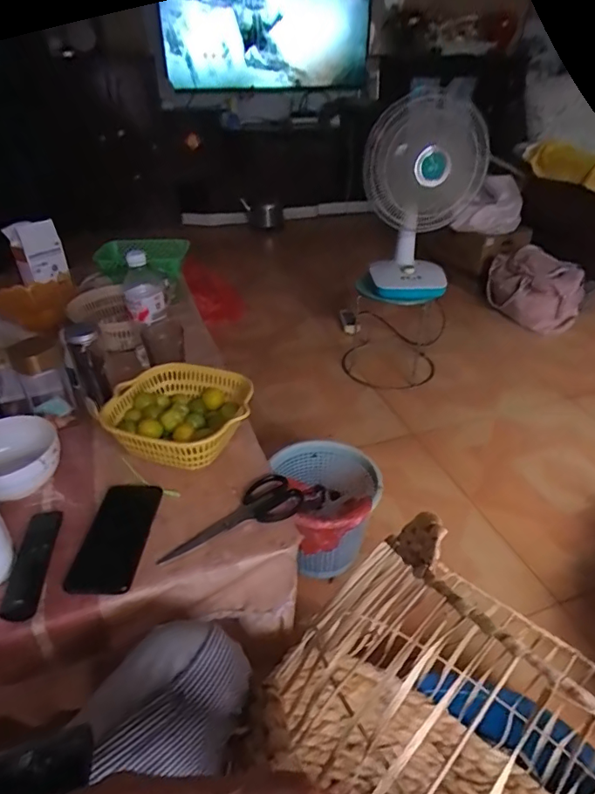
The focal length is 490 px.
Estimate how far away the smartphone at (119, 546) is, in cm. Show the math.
Edges: (141, 485), (92, 594)
Real span parallel to the image plane ≈ 15.1 cm
Span in the image = √((141 - 92)² + (594 - 485)²) = 120 px
Depth = focal length · real span / span in the image = 490 · 15.1 / 120 = 61.7 cm
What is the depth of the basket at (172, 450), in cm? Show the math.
Edges: (98, 414), (250, 414)
Real span parallel to the image plane ≈ 23.5 cm
Span in the image = 250 - 98 = 152 px
Depth = focal length · real span / span in the image = 490 · 23.5 / 152 = 75.8 cm
